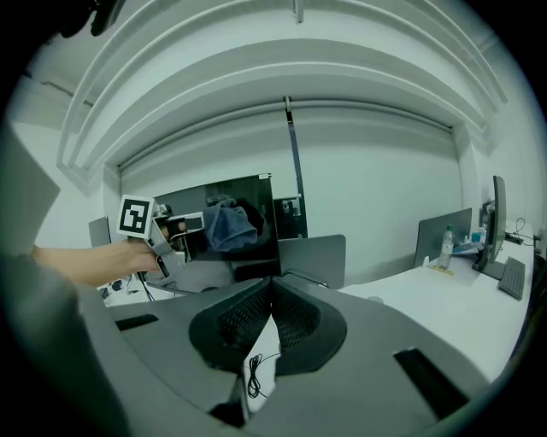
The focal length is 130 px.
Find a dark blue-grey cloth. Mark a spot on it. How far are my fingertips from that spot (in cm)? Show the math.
Where the fingertips would meet: at (264, 277), depth ≈ 10.7 cm
Dark blue-grey cloth: at (228, 230), depth ≈ 22.7 cm
Ahead = object depth - fingertip depth = 22.7 - 10.7 = 12.0 cm
Right of the fingertips ≈ -7.3 cm
Down from the fingertips ≈ -2.8 cm
Total distance = sqrt(ahead^2 + right^2 + down^2) = sqrt(12.0^2 + (-7.3)^2 + (-2.8)^2) = 14.3 cm
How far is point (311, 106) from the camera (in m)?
0.65
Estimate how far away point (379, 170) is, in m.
0.65
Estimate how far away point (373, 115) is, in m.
0.61
